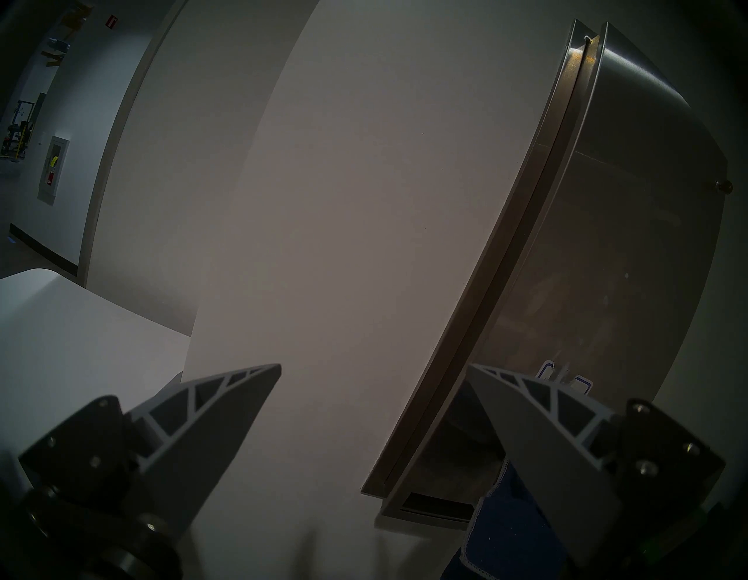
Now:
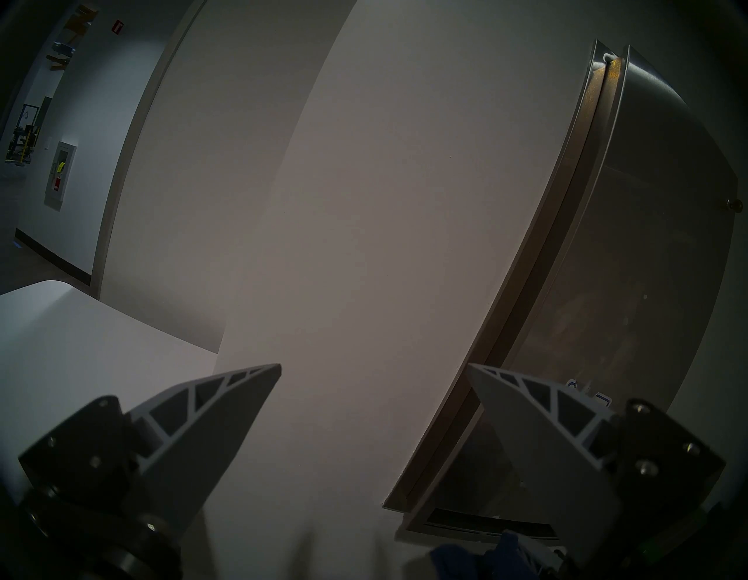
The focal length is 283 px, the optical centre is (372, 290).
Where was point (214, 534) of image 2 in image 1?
[197, 522]
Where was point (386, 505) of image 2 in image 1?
[364, 491]
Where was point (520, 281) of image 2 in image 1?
[493, 265]
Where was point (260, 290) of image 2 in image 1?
[235, 275]
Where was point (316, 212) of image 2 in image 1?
[289, 196]
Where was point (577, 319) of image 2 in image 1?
[549, 302]
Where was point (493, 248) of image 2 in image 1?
[466, 232]
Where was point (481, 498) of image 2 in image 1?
[457, 483]
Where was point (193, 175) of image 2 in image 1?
[177, 165]
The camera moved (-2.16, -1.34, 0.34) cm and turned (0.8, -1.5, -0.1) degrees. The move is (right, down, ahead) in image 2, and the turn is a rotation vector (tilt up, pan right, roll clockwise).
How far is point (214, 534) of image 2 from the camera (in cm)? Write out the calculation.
In image 1: (197, 522)
Lens distortion: too large to triangulate
Depth ≈ 38.8 cm
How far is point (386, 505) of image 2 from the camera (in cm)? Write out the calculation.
In image 1: (364, 491)
Lens distortion: too large to triangulate
Depth ≈ 37.8 cm
